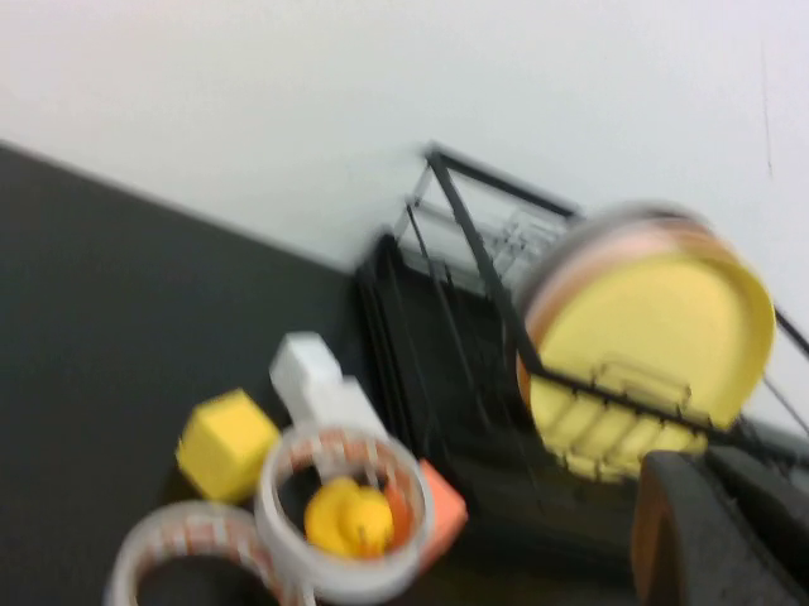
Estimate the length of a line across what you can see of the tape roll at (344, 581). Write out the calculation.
True span ≈ 9.3 cm
Edges: (255, 510), (434, 518)
Apparent span = sqrt((434 - 255)^2 + (518 - 510)^2) = 179 px
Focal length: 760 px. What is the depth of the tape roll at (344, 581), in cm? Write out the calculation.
Distance = focal length * true span / apparent span = 760 * 9.3 / 179 = 39.5 cm
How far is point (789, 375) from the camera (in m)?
0.908
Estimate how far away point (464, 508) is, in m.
0.444
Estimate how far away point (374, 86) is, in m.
0.628
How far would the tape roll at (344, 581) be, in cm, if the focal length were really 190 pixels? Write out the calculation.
Distance = focal length * true span / apparent span = 190 * 9.3 / 179 = 9.9 cm
